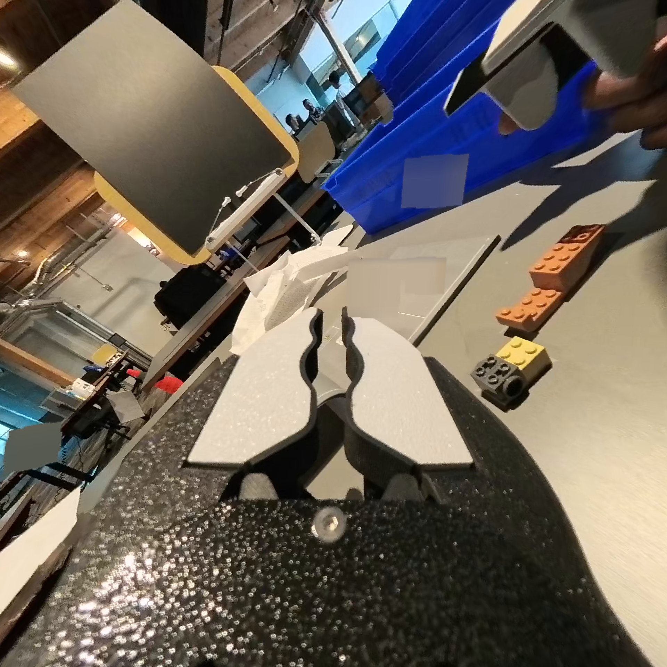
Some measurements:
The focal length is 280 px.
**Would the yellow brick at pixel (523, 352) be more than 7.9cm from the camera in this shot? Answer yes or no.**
yes

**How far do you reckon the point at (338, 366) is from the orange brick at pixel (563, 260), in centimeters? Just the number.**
17.2

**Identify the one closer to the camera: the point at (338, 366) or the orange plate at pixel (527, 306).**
orange plate at pixel (527, 306)

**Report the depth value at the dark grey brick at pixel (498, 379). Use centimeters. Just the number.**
13.5

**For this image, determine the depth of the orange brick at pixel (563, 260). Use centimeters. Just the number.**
15.3

